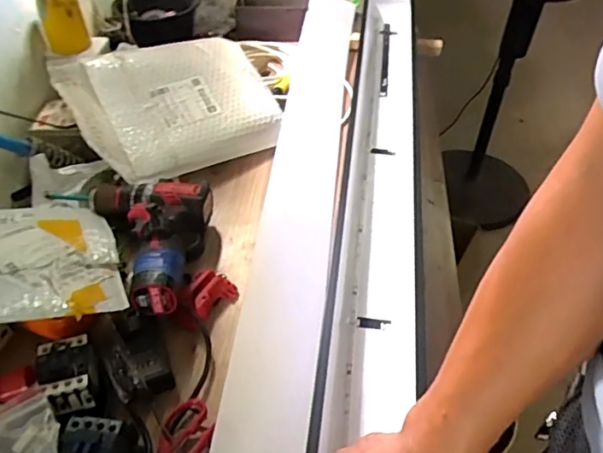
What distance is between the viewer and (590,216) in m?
0.28

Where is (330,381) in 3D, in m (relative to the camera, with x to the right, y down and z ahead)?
(0.029, 0.154, 0.529)

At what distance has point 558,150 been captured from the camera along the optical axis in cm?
217.2

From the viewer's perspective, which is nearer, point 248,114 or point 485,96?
point 248,114

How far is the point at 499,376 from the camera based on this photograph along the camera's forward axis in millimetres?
328

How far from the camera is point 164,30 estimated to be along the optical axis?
3.416 ft

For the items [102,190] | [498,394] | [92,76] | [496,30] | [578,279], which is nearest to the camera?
[578,279]

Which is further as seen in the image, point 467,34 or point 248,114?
point 467,34

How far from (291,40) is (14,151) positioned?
585 millimetres

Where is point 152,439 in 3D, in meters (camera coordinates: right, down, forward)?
(-0.143, 0.204, 0.512)

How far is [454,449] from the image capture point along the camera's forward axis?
13.34 inches

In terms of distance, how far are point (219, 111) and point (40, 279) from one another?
374 mm

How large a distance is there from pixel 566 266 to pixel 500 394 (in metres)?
0.09

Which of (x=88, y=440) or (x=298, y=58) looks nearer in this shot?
(x=88, y=440)

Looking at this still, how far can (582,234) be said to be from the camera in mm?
287

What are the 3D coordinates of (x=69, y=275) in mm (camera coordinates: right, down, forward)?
(-238, 50, 548)

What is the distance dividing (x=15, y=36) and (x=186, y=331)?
513mm

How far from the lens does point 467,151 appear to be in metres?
1.78

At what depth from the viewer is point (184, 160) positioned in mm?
749

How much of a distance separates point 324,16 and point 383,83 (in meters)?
0.25

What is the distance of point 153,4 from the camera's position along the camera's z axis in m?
1.00

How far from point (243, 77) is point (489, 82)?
106.0 centimetres

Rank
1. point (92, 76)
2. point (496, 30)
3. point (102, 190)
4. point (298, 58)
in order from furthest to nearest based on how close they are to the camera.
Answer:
point (496, 30), point (298, 58), point (92, 76), point (102, 190)
